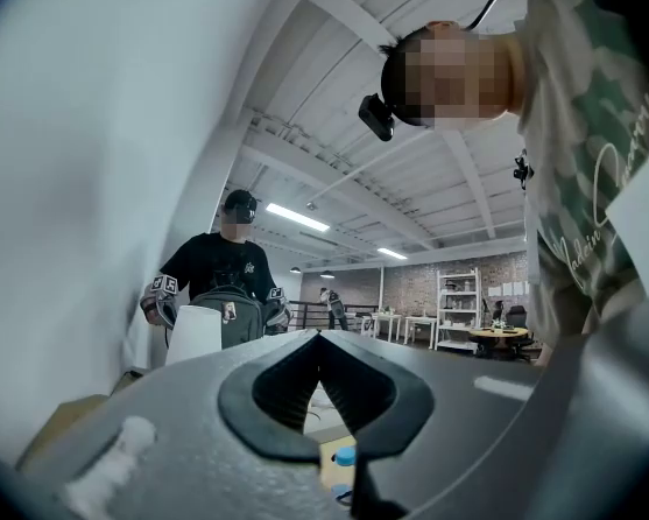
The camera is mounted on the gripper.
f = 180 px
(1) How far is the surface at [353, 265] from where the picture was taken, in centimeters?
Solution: About 564.7 centimeters from the camera.
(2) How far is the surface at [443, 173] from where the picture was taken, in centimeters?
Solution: About 218.7 centimeters from the camera.
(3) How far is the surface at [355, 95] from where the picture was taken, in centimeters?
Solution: About 128.7 centimeters from the camera.
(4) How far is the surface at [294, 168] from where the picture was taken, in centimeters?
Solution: About 198.4 centimeters from the camera.
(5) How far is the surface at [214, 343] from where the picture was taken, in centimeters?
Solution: About 40.3 centimeters from the camera.
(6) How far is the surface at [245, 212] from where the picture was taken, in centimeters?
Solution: About 80.1 centimeters from the camera.
